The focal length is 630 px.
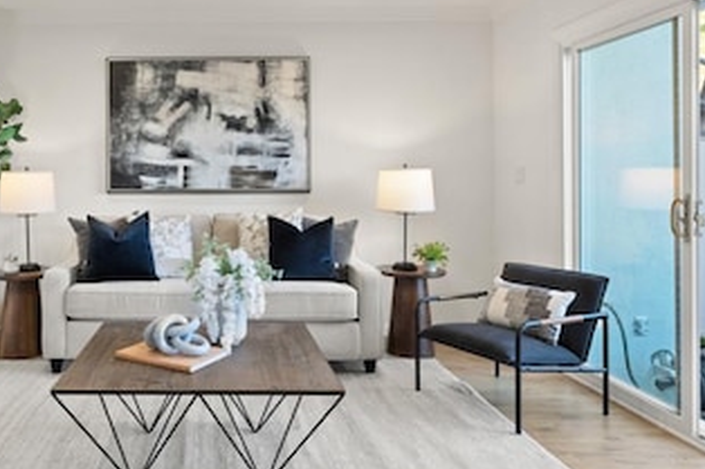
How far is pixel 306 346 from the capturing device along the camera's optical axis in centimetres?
301

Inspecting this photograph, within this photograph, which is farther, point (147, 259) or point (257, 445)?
point (147, 259)

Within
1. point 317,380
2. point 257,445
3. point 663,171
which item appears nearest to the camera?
point 317,380

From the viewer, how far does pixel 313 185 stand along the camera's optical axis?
16.7ft

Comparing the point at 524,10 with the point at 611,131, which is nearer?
the point at 611,131

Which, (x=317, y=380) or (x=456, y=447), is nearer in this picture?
(x=317, y=380)

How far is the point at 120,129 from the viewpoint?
15.4 ft

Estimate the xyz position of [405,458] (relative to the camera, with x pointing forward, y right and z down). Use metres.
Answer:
(2.99, 0.20, 0.99)

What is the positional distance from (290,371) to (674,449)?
74.7 inches

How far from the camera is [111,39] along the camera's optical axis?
4658 millimetres

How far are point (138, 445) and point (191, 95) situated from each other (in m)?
2.89

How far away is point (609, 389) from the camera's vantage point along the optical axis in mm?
4001

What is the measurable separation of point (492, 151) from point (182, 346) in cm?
342

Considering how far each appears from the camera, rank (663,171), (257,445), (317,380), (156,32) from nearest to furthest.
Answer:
(317,380)
(257,445)
(663,171)
(156,32)

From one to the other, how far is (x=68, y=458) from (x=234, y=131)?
2.90 meters

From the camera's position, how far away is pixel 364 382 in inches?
159

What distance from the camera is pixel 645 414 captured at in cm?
374

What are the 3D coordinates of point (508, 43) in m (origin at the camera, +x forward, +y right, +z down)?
(5.00, 1.13, -1.46)

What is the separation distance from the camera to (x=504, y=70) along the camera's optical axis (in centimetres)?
510

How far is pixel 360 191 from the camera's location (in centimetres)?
518

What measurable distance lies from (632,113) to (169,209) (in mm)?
3179

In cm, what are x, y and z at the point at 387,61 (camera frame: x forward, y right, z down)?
(514, 25, -141)

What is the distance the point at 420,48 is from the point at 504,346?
270 cm
